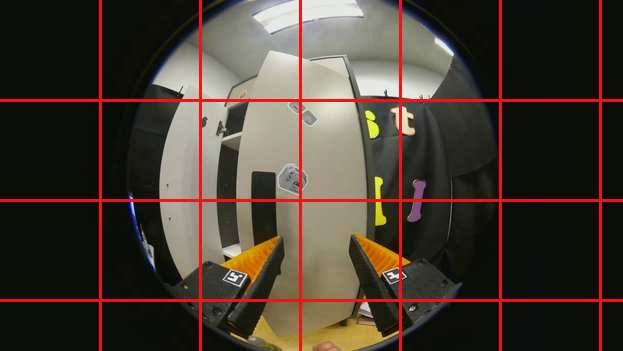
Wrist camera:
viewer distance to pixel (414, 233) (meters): 0.700
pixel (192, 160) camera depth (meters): 0.336
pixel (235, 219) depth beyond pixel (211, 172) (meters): 0.124
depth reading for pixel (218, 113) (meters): 0.400
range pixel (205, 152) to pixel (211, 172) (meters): 0.088
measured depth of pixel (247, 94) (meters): 0.415
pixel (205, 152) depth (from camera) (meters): 0.386
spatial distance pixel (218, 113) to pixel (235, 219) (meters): 0.500
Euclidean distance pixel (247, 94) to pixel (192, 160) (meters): 0.349
